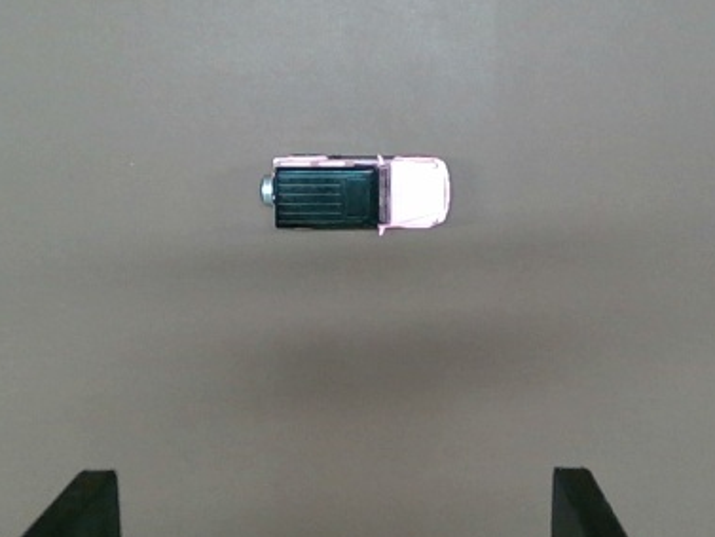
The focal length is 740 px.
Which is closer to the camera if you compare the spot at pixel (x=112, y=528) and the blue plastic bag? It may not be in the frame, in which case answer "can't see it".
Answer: can't see it
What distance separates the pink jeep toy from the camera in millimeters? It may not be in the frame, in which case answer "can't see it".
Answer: 496 mm.
